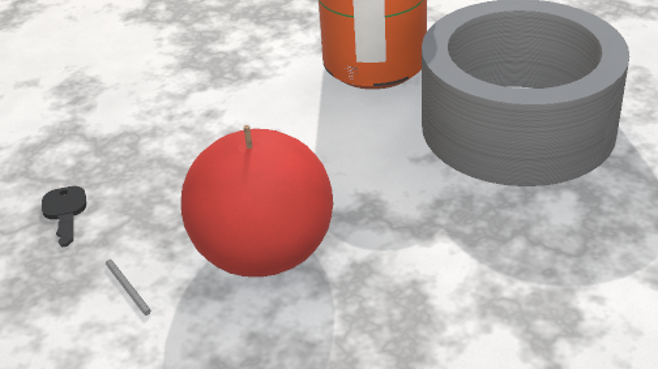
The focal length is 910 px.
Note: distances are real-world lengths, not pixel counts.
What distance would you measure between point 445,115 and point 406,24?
0.073 meters

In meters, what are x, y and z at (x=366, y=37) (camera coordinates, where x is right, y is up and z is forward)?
(0.020, 0.079, 0.483)

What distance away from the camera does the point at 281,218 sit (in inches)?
14.32

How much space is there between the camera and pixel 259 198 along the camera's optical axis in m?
0.362

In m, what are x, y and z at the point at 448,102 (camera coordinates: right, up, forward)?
(0.057, 0.039, 0.430)

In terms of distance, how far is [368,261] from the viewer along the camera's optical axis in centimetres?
40.3

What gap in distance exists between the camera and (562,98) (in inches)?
16.07

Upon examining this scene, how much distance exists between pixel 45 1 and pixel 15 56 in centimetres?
7.2

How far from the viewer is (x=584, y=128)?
0.420 m

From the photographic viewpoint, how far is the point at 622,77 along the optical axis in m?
0.422

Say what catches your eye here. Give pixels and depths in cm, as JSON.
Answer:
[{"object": "key", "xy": [64, 210], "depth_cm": 44.0}]

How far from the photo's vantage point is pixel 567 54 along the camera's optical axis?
476mm

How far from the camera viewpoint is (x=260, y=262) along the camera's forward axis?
372 millimetres
